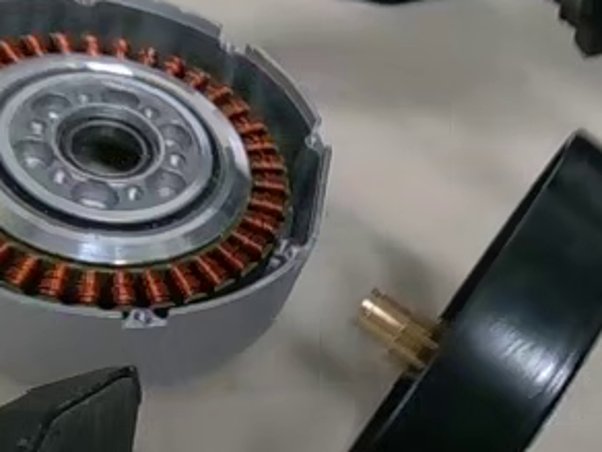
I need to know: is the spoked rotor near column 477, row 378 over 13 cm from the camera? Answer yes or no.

No

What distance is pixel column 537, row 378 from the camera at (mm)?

104

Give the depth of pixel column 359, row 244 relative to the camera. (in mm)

188

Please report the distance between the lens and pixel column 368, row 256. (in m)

0.187

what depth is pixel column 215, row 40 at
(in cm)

17.2

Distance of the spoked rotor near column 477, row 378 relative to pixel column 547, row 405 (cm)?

1.0

